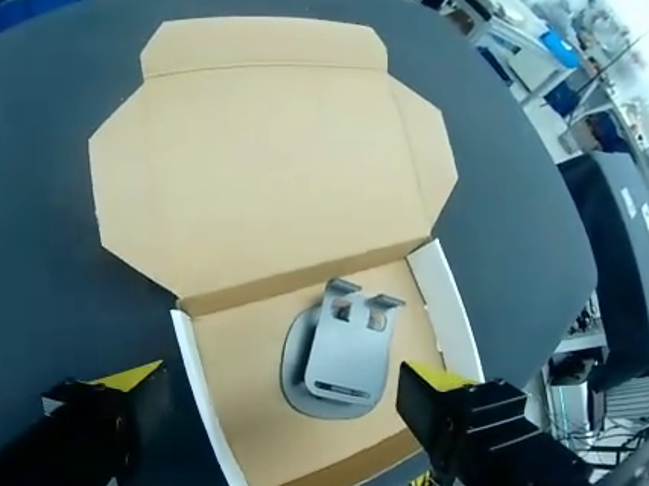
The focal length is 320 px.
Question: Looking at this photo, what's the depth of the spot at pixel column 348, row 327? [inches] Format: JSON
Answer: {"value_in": 8.8}

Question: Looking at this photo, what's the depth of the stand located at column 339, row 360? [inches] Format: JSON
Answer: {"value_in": 8.4}

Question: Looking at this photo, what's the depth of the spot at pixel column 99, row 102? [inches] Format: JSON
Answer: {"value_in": 9.1}

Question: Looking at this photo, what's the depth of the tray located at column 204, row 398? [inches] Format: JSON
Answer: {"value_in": 6.3}

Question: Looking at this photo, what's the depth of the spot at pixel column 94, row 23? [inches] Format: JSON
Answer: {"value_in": 10.4}

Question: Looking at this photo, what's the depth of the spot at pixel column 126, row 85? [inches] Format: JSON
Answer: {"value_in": 9.7}

